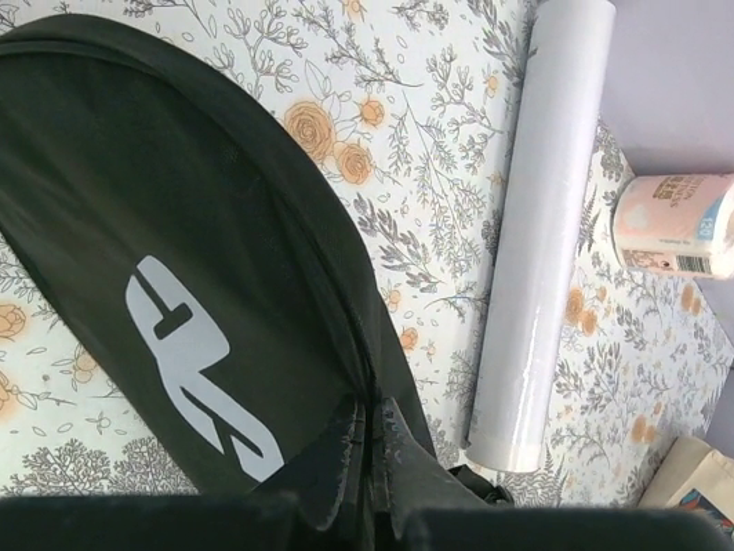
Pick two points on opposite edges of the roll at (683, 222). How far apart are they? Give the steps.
Real span ≈ 10.3 cm
Opposite edges: (683, 176), (683, 274)
Span in the image = 274 − 176 = 98 px
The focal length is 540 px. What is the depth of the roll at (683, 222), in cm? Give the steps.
Depth = focal length × real span ÷ span in the image = 540 × 10.3 ÷ 98 = 56.8 cm
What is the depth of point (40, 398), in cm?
28.1
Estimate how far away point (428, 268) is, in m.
0.44
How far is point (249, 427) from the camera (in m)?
0.19
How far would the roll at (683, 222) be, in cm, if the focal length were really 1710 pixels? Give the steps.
Depth = focal length × real span ÷ span in the image = 1710 × 10.3 ÷ 98 = 179.7 cm
